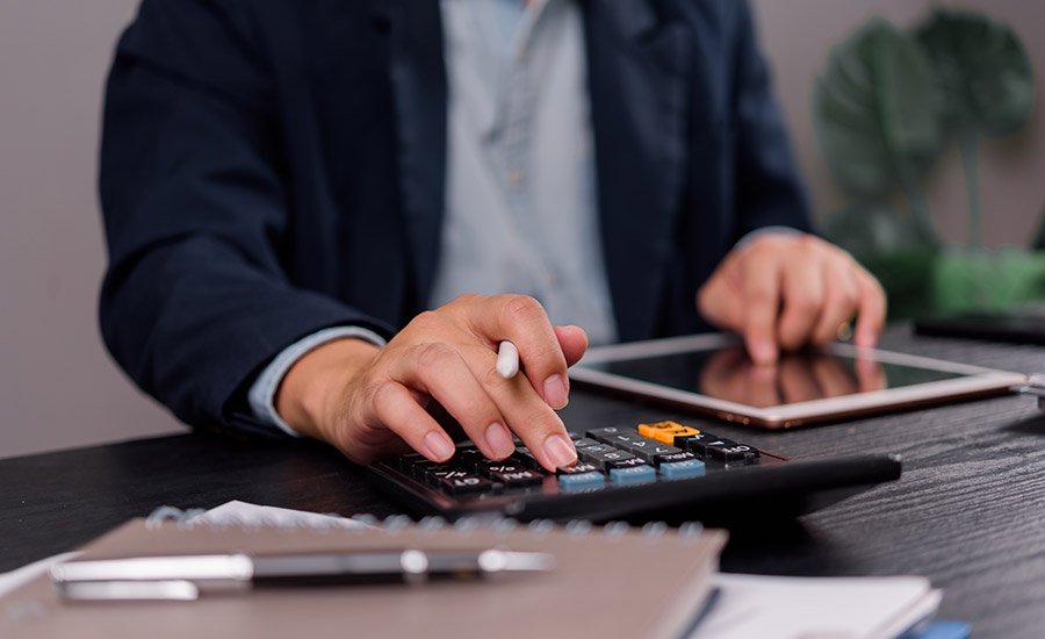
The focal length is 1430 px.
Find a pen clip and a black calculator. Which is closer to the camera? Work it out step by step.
Pen clip: at (129, 590), depth ~ 39.8 cm
Black calculator: at (628, 478), depth ~ 49.7 cm
Compare the depths: 39.8 < 49.7
Closer to the camera: pen clip
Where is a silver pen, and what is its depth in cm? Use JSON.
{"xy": [280, 569], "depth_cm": 39.1}
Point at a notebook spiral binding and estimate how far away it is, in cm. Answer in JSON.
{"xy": [424, 524], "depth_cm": 44.9}
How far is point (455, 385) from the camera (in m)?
0.563
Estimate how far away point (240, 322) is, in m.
0.730
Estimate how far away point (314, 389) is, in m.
0.666
